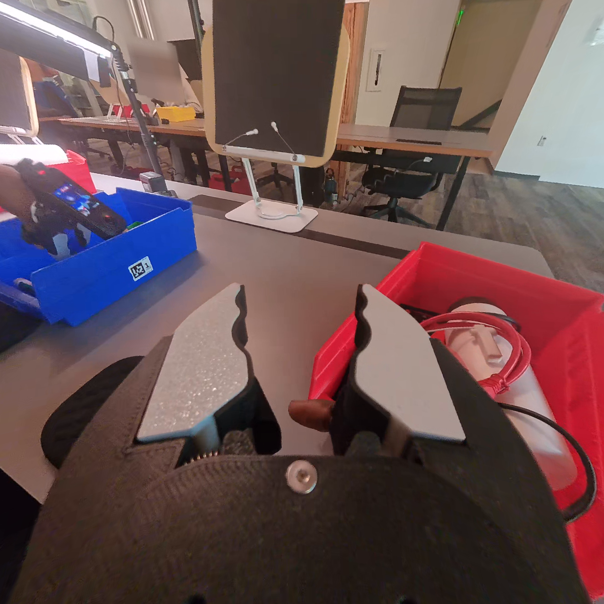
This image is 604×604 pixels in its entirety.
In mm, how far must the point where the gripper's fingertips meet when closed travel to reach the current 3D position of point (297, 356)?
218

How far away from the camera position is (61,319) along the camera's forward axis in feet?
1.16

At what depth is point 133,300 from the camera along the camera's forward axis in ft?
1.40

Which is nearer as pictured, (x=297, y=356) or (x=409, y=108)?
(x=297, y=356)

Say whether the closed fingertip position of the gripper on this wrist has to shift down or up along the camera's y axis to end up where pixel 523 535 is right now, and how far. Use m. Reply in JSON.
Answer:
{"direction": "down", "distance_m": 0.050}

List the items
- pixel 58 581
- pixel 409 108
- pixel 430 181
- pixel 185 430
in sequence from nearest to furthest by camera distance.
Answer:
1. pixel 58 581
2. pixel 185 430
3. pixel 430 181
4. pixel 409 108

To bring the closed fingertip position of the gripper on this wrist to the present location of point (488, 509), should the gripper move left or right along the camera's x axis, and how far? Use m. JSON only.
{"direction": "right", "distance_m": 0.036}

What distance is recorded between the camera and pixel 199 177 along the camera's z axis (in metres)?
2.92

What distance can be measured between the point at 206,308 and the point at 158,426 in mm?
52

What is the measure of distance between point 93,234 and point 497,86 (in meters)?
6.78

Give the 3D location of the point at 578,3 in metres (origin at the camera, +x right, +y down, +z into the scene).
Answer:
(2.905, -3.126, 2.658)

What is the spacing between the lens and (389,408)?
0.219 ft

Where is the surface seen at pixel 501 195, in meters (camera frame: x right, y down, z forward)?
(2.462, -1.315, 3.121)

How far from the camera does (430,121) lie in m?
1.97

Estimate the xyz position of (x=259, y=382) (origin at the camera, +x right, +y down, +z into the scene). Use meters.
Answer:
(-0.052, 0.100, 0.314)

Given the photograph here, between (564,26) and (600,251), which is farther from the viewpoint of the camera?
(564,26)

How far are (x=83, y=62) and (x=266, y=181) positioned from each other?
7.976 feet

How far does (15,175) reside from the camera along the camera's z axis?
0.34m

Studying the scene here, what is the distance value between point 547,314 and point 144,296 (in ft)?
1.97

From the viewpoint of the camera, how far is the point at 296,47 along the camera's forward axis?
0.48 metres

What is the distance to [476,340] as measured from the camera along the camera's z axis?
26.7 centimetres

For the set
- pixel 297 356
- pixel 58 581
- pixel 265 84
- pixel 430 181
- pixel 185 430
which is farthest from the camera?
pixel 430 181

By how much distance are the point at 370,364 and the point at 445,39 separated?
7369 millimetres

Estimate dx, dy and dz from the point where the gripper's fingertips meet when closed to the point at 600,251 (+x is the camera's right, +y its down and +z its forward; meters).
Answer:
(2.431, -0.401, 1.920)

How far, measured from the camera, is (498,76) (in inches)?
177.27

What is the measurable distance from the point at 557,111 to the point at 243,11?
4584 mm

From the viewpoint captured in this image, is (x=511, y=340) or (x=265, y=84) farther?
(x=265, y=84)
